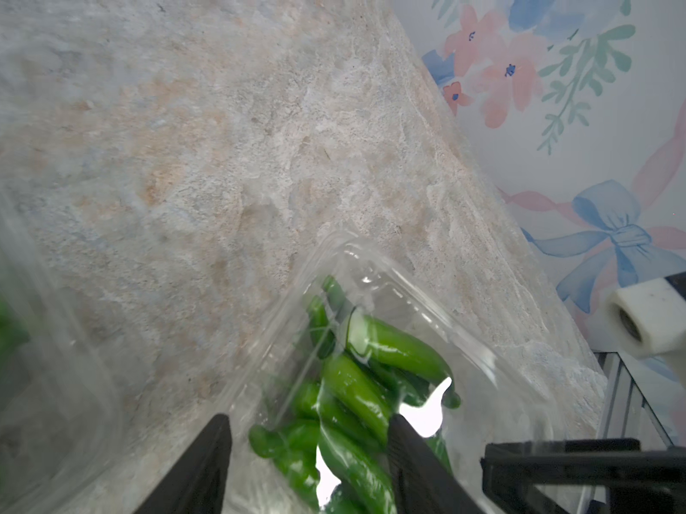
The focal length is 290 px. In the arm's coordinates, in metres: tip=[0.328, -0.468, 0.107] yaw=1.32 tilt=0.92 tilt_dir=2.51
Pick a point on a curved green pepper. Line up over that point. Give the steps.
Curved green pepper: at (348, 461)
Where the gripper would land: (246, 406)
Gap right in the picture ~ 0.043 m
Gap up in the picture ~ -0.022 m
Picture right, in the arm's axes = (cos(yaw), sin(yaw)) = (cos(1.32), sin(1.32)) = (0.248, 0.969)
Picture up, in the arm's axes = (-sin(yaw), cos(yaw)) = (-0.969, 0.248)
Move = gap right * picture right + gap up * picture up = 0.043 * (0.248, 0.969) + (-0.022) * (-0.969, 0.248) = (0.032, 0.036) m
New position = tip + move = (0.328, -0.468) + (0.032, 0.036) = (0.360, -0.432) m
Distance to move = sqrt(0.032**2 + 0.036**2) = 0.048 m
Lined up already (within 0.02 m)? 0.048 >= 0.02, so no
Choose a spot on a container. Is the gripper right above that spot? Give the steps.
Container: at (14, 413)
Where the gripper would land: (246, 406)
Gap right in the picture ~ -0.100 m
Gap up in the picture ~ 0.000 m
Picture right, in the arm's axes = (cos(yaw), sin(yaw)) = (cos(1.32), sin(1.32)) = (0.248, 0.969)
Picture up, in the arm's axes = (-sin(yaw), cos(yaw)) = (-0.969, 0.248)
Move = gap right * picture right + gap up * picture up = -0.100 * (0.248, 0.969) + 0.000 * (-0.969, 0.248) = (-0.025, -0.097) m
New position = tip + move = (0.328, -0.468) + (-0.025, -0.097) = (0.303, -0.565) m
Distance to move = sqrt((-0.025)**2 + (-0.097)**2) = 0.100 m
Lined up (within 0.02 m)? 0.100 >= 0.02, so no
